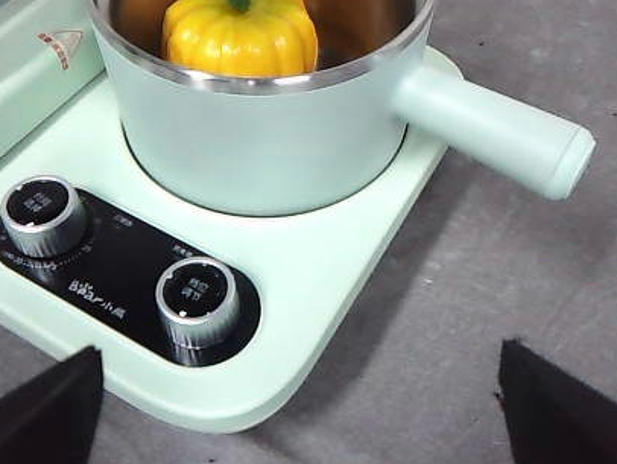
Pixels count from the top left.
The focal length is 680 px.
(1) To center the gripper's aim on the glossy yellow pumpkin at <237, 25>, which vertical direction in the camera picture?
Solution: Up.
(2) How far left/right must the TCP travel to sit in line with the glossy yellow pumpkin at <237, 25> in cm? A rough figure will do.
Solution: Left 3 centimeters.
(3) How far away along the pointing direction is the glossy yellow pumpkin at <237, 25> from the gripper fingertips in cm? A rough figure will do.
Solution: Approximately 24 centimeters.
